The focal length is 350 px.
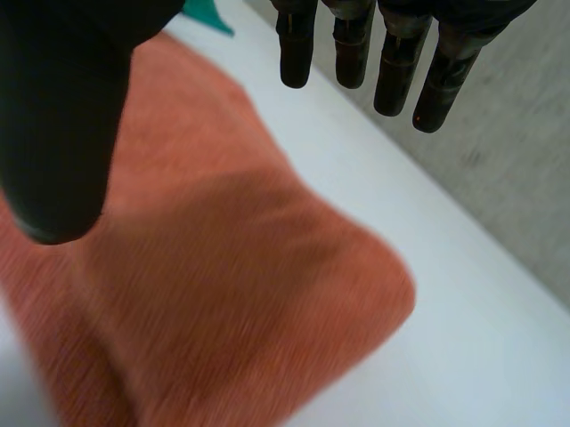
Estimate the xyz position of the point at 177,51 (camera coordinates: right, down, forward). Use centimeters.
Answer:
(-11.1, -17.0, 37.1)

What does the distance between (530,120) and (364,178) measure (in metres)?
0.303

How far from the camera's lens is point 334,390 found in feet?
0.634

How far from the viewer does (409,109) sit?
2.037ft

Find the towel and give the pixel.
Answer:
(223,294)

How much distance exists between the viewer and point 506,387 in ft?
0.944

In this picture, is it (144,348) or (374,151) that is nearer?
(144,348)

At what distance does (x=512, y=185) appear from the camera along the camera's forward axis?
1.811ft

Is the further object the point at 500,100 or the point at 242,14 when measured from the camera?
the point at 242,14

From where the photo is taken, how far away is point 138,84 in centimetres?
28.6

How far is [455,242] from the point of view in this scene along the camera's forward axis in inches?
18.20

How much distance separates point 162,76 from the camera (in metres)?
0.312

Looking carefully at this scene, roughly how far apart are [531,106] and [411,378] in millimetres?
485

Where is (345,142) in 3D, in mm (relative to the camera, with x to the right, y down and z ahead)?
(87, -93, 481)

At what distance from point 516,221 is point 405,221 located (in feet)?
0.902

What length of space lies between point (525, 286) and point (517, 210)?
12.5 cm

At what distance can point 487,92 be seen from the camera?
21.51 inches

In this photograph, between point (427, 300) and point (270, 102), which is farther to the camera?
point (270, 102)
